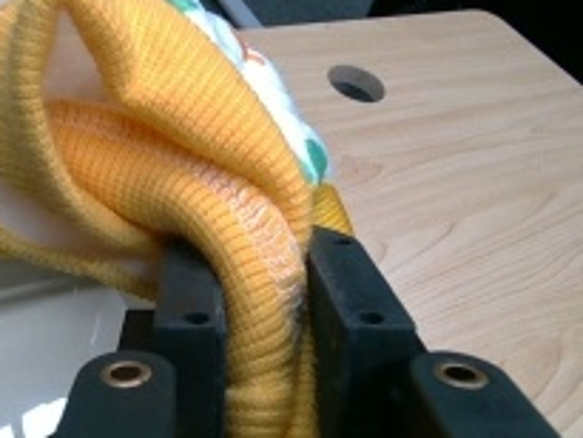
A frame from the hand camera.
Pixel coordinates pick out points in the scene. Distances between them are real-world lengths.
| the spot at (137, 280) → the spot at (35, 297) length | 20.8 centimeters |
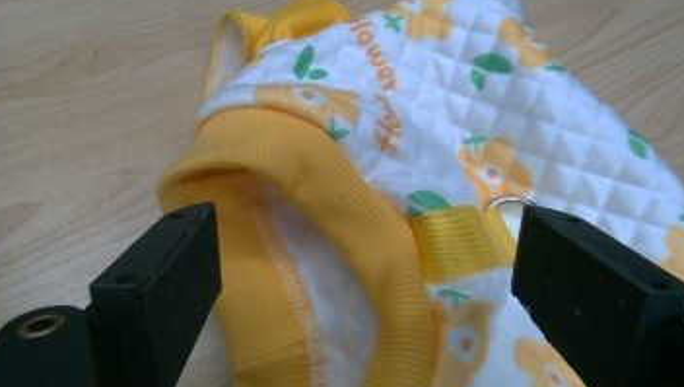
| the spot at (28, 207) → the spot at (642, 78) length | 27.4 centimeters |
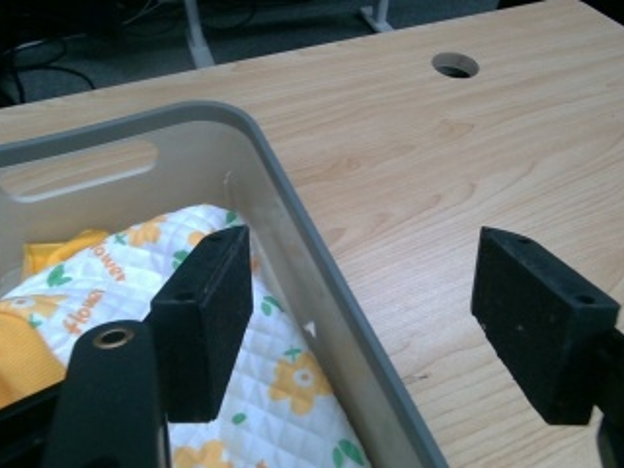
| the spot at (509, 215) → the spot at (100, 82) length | 159.2 centimeters |
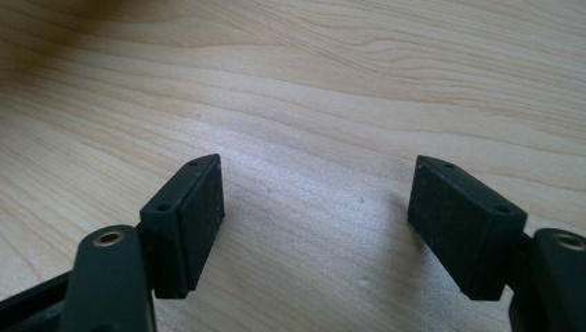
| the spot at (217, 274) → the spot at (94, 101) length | 9.3 centimeters |
